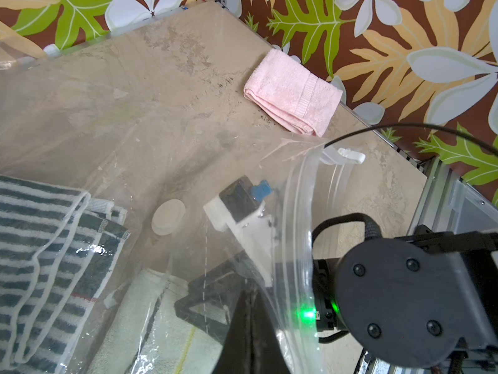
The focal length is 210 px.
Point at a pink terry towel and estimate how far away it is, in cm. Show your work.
Location: (297, 98)
Edges: (254, 70), (329, 120)
Apparent span = √((329 − 254)² + (120 − 70)²) = 90 px
Real span ≈ 19.1 cm
Depth = focal length × real span ÷ apparent span = 210 × 19.1 ÷ 90 = 44.6 cm
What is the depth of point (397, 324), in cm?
10.7
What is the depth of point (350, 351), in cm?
30.8
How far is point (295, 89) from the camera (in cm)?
46.4
